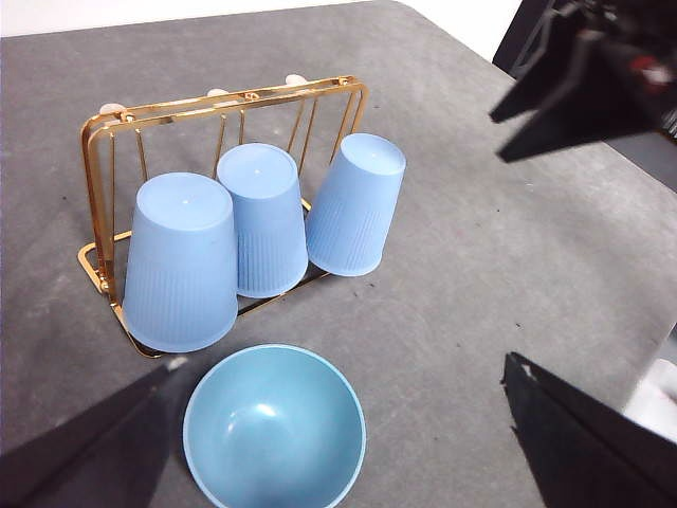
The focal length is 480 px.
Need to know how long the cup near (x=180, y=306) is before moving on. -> 127 millimeters
